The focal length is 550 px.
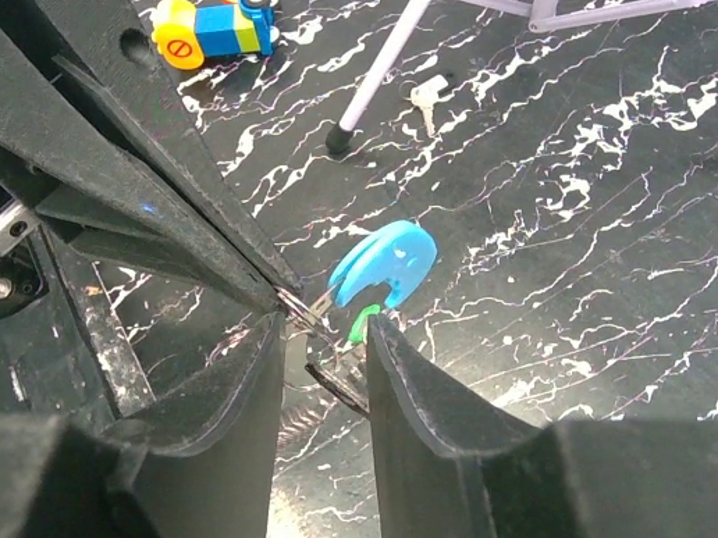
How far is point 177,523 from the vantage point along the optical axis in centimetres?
5.5

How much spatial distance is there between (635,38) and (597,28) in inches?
1.35

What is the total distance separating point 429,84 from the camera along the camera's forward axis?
50.8 cm

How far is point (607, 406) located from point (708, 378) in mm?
74

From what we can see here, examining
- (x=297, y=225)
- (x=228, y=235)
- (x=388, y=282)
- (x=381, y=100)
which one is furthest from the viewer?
(x=381, y=100)

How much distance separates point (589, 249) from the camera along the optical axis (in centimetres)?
44.1

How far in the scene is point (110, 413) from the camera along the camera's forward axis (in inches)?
16.95

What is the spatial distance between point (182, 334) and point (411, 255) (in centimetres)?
31.1

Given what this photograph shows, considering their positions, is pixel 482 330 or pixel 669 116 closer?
pixel 482 330

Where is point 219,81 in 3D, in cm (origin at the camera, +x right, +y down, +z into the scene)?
(-14.0, -18.8, 53.5)

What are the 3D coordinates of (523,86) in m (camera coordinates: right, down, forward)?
(0.150, -0.167, 0.501)

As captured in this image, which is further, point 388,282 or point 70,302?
point 70,302

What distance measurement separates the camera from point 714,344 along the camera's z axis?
0.408m

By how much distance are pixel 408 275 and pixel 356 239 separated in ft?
0.891

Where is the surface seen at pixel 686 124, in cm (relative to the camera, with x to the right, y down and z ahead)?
(27.9, -12.3, 47.3)

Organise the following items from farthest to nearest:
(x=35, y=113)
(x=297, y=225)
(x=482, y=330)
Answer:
(x=297, y=225), (x=482, y=330), (x=35, y=113)

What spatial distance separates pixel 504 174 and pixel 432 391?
409 mm

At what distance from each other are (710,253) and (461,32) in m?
0.294

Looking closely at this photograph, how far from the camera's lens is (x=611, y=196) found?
45.6cm

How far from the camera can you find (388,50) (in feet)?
1.359

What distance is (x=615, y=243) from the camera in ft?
1.446

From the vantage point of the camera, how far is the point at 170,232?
0.137 metres

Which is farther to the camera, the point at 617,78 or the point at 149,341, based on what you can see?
the point at 617,78
